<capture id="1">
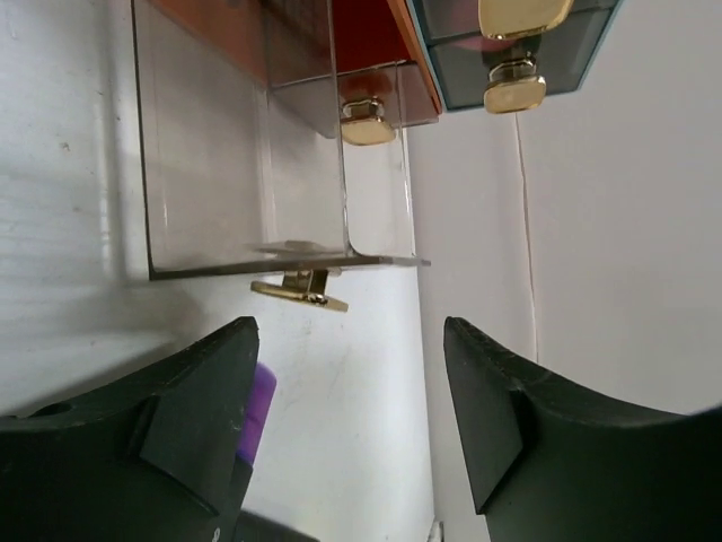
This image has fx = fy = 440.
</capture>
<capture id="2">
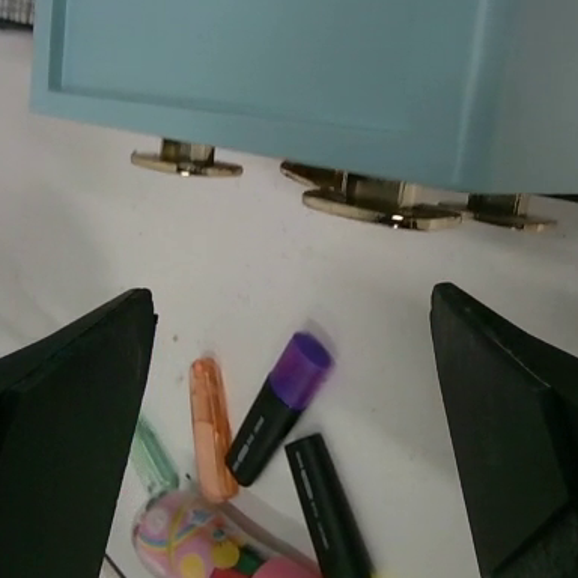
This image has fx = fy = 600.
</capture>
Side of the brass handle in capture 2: left.
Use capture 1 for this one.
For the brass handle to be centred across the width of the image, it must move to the left.
